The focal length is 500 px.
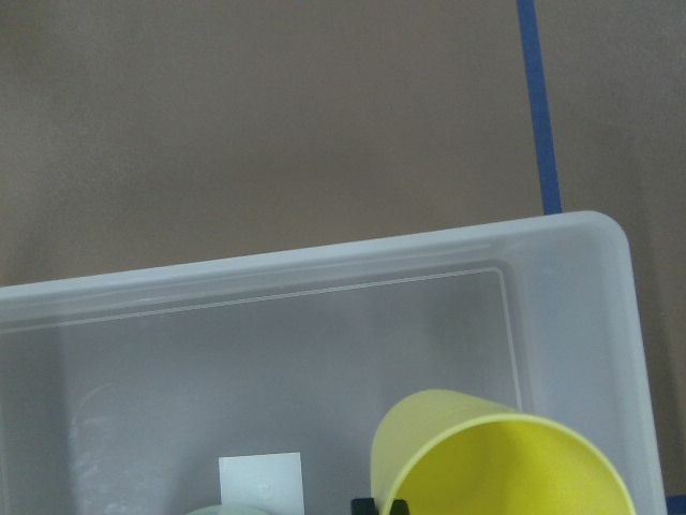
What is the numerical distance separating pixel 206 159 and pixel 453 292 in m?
0.16

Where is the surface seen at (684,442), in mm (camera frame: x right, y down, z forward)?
(184, 98, 267)

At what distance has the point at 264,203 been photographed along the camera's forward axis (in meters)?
0.28

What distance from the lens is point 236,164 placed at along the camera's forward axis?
282mm

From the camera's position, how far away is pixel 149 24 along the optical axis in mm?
288

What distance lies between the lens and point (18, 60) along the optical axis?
0.29 m

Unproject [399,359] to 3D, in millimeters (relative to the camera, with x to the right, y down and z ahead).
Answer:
(30, 54, 272)

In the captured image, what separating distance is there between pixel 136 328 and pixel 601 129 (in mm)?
282

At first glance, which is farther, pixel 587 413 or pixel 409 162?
pixel 409 162

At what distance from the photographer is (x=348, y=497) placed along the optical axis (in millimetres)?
270

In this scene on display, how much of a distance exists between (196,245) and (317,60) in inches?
4.93

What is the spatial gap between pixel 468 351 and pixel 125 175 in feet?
0.71

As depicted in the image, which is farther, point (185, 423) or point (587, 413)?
point (185, 423)

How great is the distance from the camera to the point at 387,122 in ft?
0.92

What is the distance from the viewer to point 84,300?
277 millimetres

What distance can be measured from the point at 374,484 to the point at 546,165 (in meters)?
0.19

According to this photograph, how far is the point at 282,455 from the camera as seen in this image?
27.1 centimetres

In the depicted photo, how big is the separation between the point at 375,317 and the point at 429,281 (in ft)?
0.12

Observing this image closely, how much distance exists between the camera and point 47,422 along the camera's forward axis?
0.905 ft

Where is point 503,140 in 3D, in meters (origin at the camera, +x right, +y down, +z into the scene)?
(0.089, -0.067, 0.279)
